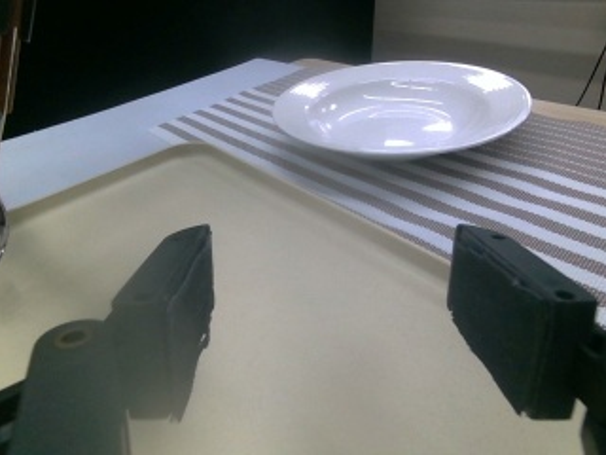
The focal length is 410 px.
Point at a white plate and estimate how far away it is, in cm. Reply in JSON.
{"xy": [396, 109], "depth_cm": 39.7}
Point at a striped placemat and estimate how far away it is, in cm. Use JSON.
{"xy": [578, 186], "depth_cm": 28.2}
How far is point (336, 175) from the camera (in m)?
0.327
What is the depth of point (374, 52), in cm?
160.5
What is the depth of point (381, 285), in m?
0.220
